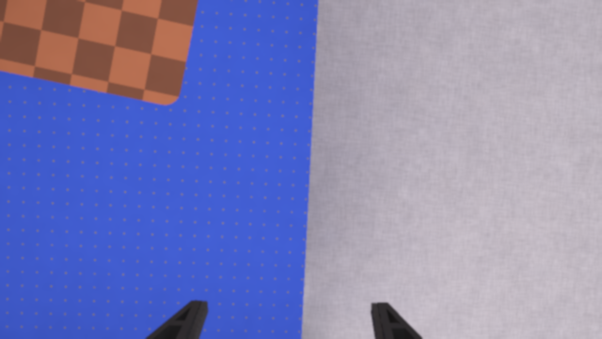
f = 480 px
What is the Euclidean distance between the surface at [259, 137] and the surface at [220, 242]?
=> 0.08 m
What is the Euclidean distance between the surface at [363, 265] and the surface at [431, 189]?
=> 0.24 m
What is the Euclidean distance between the surface at [77, 94] and the surface at [388, 57]?
=> 0.90 m
Which lies at a shorter distance from the camera: the surface at [77, 94] or the surface at [431, 189]?
=> the surface at [77, 94]
Give the depth of the surface at [575, 183] relative to the camera.
=> 1.19 m
Would you say the surface at [388, 57] is behind the surface at [220, 242], depth-wise, from the camera's view?
=> yes
Tell me the distance between the camera and the surface at [363, 265].
=> 1.16 m
